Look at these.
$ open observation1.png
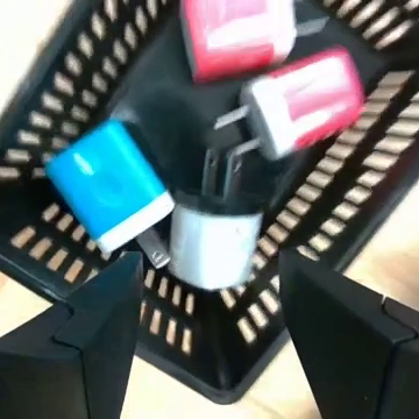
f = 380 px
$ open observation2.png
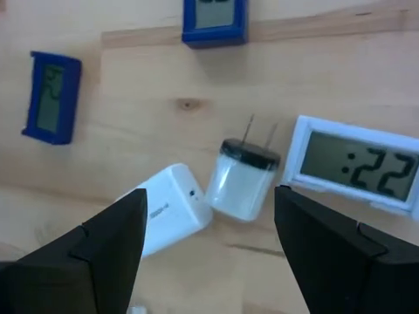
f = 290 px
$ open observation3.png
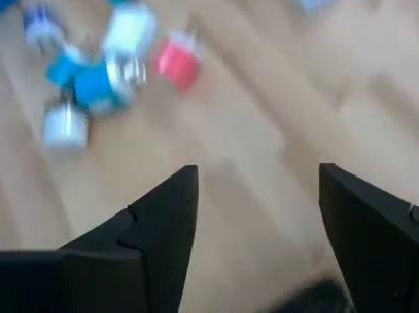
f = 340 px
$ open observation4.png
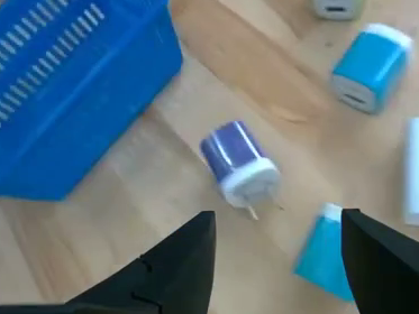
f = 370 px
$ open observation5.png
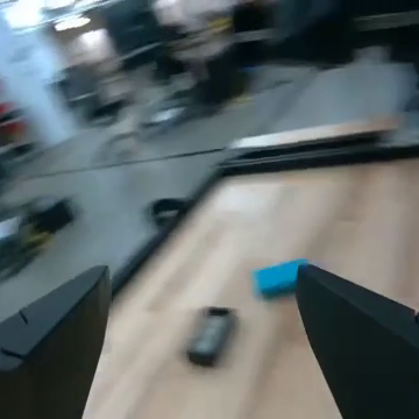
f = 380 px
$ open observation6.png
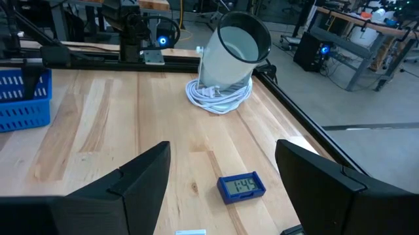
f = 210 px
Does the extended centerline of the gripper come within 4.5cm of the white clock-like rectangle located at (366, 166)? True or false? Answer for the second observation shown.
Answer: False
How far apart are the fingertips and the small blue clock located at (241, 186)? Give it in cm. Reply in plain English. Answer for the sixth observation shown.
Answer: roughly 21.6cm
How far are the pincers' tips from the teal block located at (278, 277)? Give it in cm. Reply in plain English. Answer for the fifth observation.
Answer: That's about 31.2cm.
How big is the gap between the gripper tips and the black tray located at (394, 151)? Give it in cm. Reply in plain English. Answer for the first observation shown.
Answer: Roughly 7.4cm.
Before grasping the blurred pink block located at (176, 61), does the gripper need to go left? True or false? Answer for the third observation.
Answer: True
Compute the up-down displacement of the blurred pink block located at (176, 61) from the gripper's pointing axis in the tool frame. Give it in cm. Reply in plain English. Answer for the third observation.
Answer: Should be 1.1cm up.
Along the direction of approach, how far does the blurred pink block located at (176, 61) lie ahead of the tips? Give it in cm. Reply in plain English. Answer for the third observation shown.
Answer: 17.4cm.
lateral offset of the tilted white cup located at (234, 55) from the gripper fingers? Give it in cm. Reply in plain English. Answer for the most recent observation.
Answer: Something like 3.3cm to the right.
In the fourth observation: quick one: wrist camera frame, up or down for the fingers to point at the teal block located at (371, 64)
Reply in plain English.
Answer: It has to go up to point at the teal block located at (371, 64).
